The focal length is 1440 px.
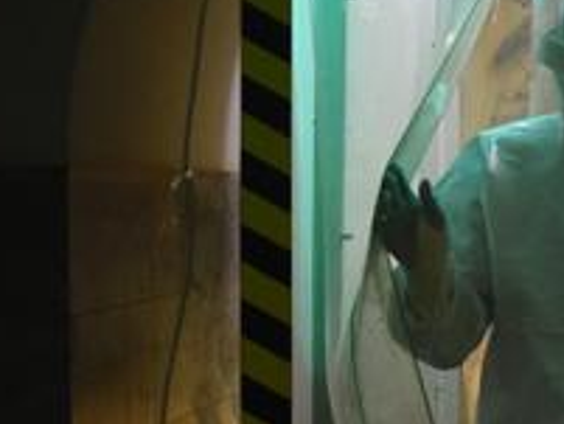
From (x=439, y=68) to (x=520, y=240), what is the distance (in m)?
0.33

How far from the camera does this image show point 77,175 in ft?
11.7

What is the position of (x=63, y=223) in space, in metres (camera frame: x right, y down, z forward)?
(-0.53, 0.03, 3.47)

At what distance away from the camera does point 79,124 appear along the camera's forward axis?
362 centimetres

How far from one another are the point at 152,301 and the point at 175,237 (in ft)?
0.85

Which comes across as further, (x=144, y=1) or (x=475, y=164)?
(x=144, y=1)

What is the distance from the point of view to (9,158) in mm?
3551

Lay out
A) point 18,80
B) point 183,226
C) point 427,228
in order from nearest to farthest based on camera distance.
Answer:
point 427,228 → point 18,80 → point 183,226

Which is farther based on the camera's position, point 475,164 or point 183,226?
point 183,226

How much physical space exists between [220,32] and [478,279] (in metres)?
2.13

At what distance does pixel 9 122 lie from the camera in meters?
3.56

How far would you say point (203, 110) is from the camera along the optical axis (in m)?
4.48

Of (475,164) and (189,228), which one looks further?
(189,228)

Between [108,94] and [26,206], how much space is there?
1.45 feet

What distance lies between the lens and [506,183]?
2.37 meters

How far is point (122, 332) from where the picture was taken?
3.82m

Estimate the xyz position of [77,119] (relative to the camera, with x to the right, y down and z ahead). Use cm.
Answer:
(-51, -23, 360)

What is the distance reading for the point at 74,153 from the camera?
3576 mm

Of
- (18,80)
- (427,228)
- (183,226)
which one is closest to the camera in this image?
(427,228)

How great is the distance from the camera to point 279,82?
2209mm

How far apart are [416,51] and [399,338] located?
1.84 feet

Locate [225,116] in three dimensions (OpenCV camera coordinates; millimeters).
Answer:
(-184, -314, 4754)

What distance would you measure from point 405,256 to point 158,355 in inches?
78.9
